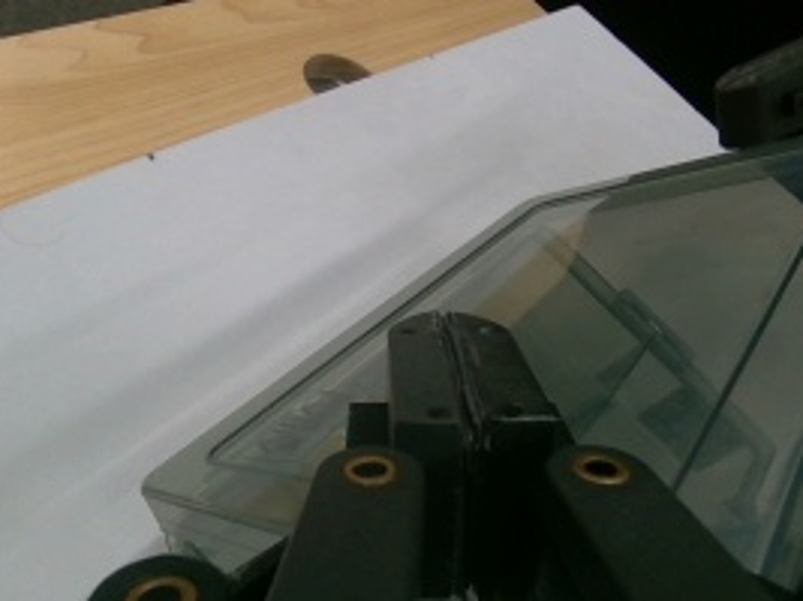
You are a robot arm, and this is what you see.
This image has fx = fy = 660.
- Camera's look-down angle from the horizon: 47°
